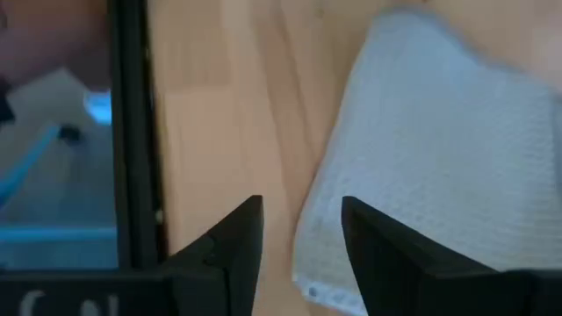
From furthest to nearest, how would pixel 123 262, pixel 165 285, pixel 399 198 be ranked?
pixel 399 198 → pixel 123 262 → pixel 165 285

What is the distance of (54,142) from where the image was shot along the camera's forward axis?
0.17m

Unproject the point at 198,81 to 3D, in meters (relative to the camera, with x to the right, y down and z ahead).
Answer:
(-0.056, -0.051, 0.191)

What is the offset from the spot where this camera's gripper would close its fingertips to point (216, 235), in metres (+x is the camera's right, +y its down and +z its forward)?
(-0.026, 0.001, -0.039)

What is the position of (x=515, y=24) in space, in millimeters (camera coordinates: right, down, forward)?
(205, -117, 249)

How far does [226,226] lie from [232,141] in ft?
0.37

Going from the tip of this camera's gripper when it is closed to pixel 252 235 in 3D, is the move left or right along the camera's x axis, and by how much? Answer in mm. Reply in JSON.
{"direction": "left", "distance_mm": 18}

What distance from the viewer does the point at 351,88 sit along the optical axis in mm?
206

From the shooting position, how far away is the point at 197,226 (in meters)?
0.17

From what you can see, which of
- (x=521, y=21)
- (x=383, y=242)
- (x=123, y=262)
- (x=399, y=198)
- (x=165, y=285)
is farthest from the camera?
(x=521, y=21)

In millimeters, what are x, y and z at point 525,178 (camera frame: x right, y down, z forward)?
(178, 15, 206)

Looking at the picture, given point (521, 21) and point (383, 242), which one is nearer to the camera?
point (383, 242)

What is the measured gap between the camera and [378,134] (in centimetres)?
19.8

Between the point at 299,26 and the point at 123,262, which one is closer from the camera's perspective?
the point at 123,262

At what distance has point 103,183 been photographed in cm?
16.5

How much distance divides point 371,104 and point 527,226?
135 mm

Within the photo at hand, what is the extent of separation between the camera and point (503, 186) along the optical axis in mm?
201

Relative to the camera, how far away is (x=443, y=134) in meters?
0.21

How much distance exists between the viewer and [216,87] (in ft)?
0.63

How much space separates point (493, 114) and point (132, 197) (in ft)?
0.86

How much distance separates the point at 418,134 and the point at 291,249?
0.394 ft

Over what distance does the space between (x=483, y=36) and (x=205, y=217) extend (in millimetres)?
265

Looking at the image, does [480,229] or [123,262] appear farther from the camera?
[480,229]

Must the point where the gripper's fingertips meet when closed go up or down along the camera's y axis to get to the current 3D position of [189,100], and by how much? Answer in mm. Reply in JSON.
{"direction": "up", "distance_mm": 56}

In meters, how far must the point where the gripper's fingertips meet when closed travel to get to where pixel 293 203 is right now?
0.07

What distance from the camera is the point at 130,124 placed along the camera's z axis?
0.566 ft

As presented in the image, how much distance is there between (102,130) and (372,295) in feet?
0.56
